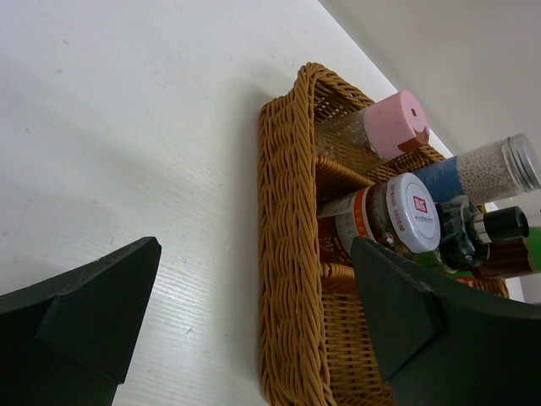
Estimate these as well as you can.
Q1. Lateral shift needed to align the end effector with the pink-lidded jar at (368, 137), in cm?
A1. right: 8.8 centimeters

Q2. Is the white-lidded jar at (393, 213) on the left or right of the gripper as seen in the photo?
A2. right

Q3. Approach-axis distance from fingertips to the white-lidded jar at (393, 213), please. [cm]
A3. 6.3 centimeters

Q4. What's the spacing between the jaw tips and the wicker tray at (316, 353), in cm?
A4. 8.9 centimeters

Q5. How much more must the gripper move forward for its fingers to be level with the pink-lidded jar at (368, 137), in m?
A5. 0.128 meters

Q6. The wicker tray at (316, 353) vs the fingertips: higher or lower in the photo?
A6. lower

